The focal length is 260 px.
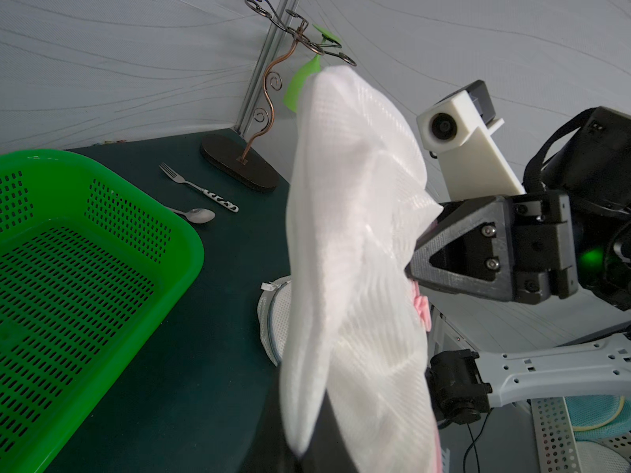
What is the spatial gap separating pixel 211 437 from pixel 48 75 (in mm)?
552

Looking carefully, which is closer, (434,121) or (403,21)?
(434,121)

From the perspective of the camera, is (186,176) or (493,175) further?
(186,176)

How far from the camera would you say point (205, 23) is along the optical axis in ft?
1.747

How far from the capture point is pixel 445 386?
17.40 inches

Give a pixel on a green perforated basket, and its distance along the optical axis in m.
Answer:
(186, 253), 0.364 m

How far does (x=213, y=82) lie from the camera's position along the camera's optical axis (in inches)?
25.81

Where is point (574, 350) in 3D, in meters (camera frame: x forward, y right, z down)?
(0.412, 0.371, 0.153)

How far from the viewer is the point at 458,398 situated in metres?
0.429

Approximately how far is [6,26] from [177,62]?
26.7 centimetres

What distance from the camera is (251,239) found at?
0.556 metres

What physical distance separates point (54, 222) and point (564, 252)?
556 millimetres

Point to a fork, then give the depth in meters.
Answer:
[195, 186], 0.556 meters

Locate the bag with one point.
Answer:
(355, 245)

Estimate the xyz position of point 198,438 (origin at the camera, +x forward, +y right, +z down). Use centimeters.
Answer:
(31.8, -14.2, 22.7)

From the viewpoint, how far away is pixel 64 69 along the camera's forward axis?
1.292 feet

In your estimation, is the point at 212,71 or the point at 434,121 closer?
the point at 434,121

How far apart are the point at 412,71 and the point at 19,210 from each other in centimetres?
73.4

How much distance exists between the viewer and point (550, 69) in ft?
1.644

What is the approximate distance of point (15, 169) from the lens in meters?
0.294
